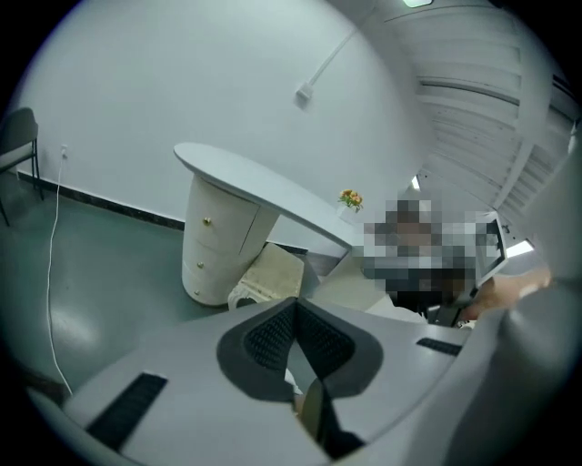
Q: What's the depth to the surface at column 374, row 134?
A: Around 1.023m.
Q: The surface at column 385, row 124 is how far from the surface at column 296, row 159?
A: Around 1.002m.
Q: Order the stool at column 273, row 272 and the surface at column 187, row 181 by distance to the camera: which is closest?
A: The stool at column 273, row 272.
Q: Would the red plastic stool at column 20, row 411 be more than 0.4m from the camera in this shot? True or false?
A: Not in this picture.
